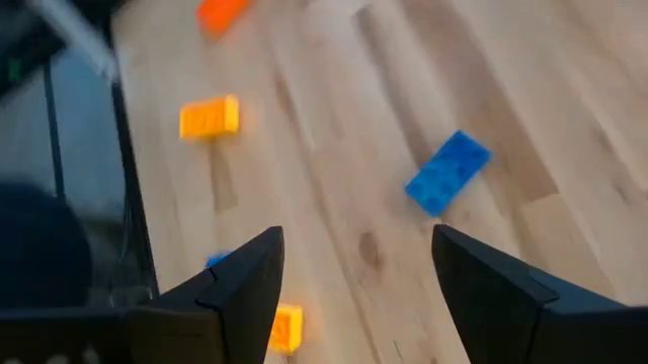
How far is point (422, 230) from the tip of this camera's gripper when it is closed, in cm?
18.1

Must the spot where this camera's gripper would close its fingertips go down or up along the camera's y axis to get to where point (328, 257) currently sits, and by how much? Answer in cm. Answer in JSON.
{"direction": "down", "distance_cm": 5.0}

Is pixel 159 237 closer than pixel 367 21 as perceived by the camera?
No

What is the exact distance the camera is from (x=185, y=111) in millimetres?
360

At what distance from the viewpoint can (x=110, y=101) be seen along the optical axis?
1.462ft

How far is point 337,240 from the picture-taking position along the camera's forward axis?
0.30 metres

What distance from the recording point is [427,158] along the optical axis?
0.926ft

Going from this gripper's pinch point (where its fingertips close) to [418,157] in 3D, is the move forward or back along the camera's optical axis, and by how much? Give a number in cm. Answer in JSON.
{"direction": "forward", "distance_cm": 17.6}

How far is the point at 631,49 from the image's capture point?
240 millimetres

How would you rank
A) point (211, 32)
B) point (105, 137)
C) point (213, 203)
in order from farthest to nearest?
point (105, 137), point (211, 32), point (213, 203)

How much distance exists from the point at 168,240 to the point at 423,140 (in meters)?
0.30

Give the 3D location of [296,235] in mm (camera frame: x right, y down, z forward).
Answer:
(-32, 50, 317)

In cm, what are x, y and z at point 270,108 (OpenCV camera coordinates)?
(-6.2, -7.9, 34.8)

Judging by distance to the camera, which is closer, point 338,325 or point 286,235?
point 338,325

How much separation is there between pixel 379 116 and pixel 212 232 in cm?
21.3

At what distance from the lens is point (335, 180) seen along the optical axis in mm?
310

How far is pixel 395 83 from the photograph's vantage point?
11.89 inches

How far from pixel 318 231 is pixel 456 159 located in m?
0.14

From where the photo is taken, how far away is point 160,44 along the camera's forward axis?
0.43 meters

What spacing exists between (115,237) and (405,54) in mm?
397

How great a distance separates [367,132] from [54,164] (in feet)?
1.55

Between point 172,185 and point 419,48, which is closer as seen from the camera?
point 419,48

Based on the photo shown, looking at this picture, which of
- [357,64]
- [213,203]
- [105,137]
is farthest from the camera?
[105,137]

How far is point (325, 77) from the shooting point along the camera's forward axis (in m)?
0.33

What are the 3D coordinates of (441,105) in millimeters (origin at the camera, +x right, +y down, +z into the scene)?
(98, -67, 284)

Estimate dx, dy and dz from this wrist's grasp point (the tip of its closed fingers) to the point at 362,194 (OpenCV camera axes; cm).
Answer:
(2.0, -0.8, 18.9)
